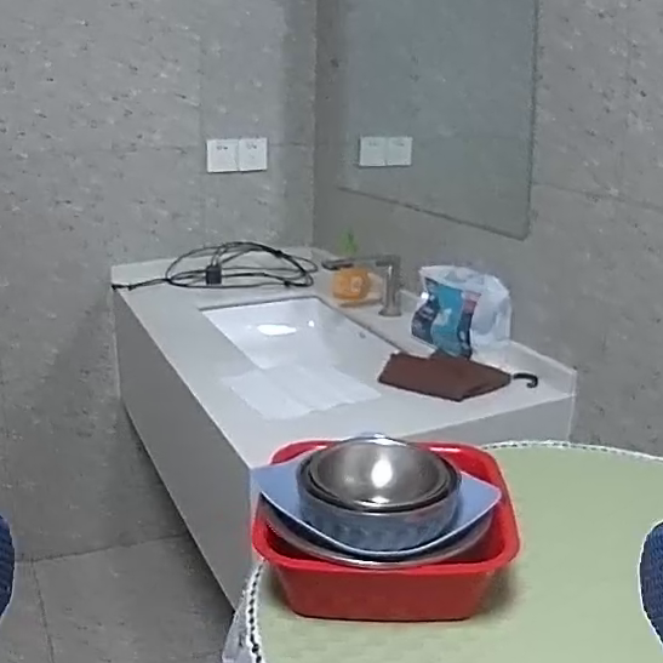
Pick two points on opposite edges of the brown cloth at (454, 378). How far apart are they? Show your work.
True span ≈ 21.5 cm
Edge pixels: (384, 365), (500, 388)
Apparent span = √((500 − 384)² + (388 − 365)²) = 118 px
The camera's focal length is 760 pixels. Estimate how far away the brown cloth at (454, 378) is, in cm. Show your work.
Depth = focal length × true span ÷ apparent span = 760 × 21.5 ÷ 118 = 138.5 cm
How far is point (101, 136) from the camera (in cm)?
183.5
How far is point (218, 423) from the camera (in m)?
1.15
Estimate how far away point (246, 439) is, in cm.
109.7
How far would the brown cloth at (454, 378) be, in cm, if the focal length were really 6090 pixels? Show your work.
Depth = focal length × true span ÷ apparent span = 6090 × 21.5 ÷ 118 = 1109.6 cm
